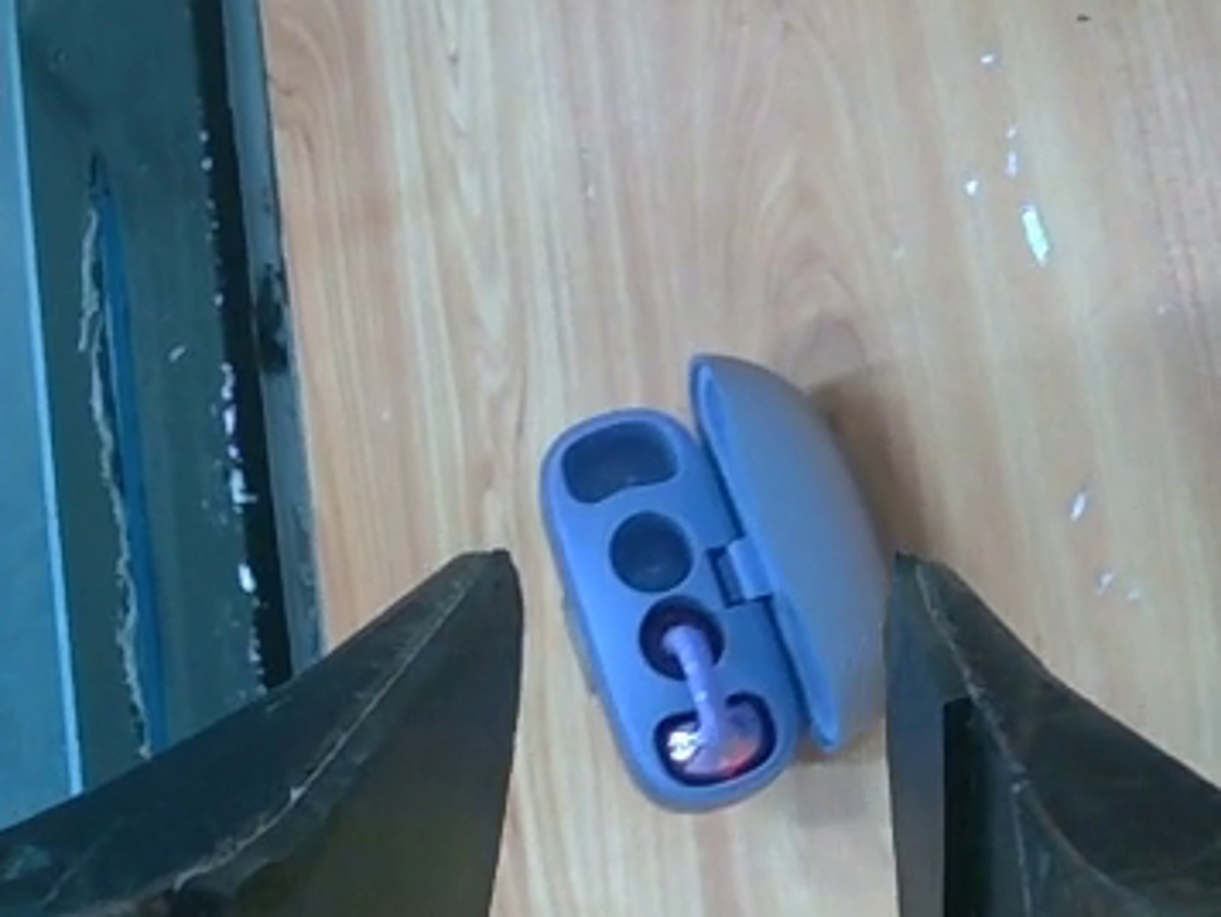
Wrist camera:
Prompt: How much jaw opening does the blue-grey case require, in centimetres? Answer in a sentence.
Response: To fit around the blue-grey case, the fingers should spread 5 centimeters.

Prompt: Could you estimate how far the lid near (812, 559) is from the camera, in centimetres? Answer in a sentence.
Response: The lid near (812, 559) lies at roughly 21 centimeters from the camera.

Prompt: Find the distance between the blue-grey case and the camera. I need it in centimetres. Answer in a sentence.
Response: The blue-grey case lies at roughly 23 centimeters from the camera.

